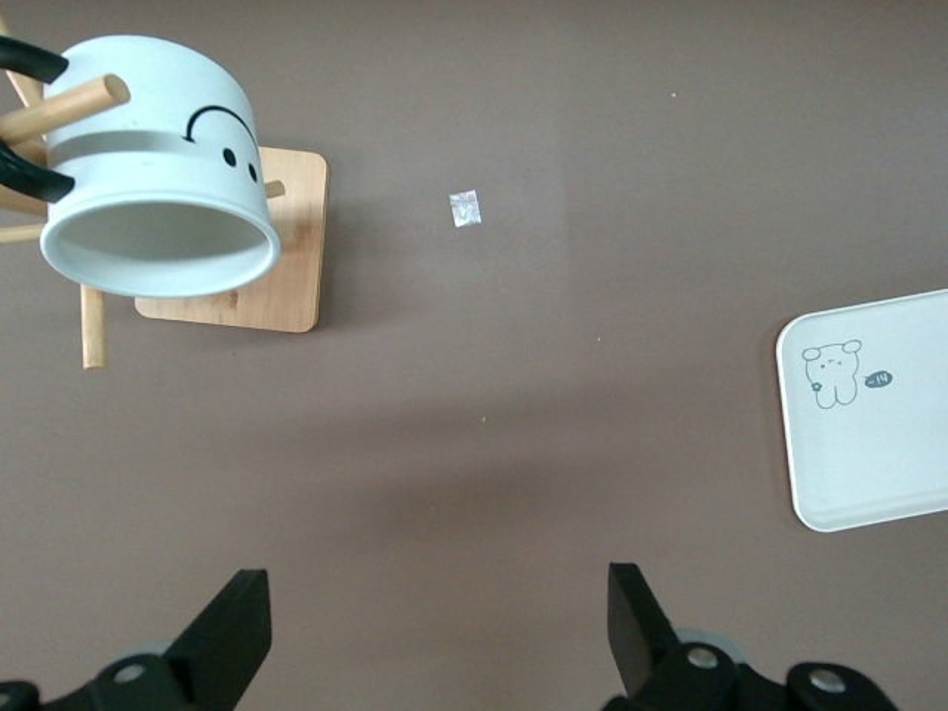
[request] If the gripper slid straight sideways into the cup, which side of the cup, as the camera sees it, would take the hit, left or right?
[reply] Right.
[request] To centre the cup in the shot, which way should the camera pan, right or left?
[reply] Left.
